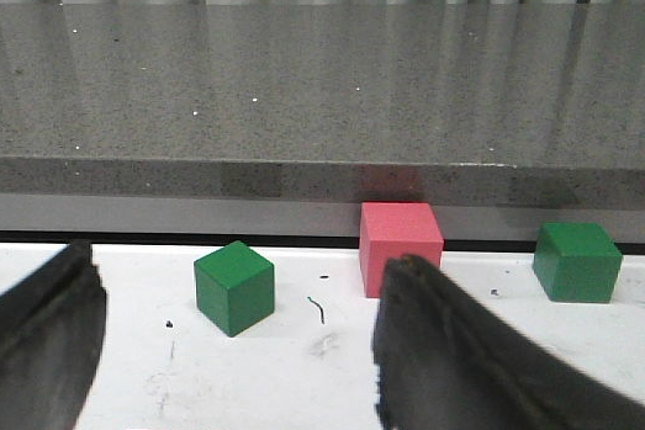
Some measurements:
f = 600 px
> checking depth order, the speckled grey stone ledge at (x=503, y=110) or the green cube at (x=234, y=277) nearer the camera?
The green cube
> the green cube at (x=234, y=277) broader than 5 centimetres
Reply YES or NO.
YES
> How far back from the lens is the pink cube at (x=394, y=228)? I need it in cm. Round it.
51 centimetres
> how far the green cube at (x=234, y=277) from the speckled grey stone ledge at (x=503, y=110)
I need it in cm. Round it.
36 centimetres
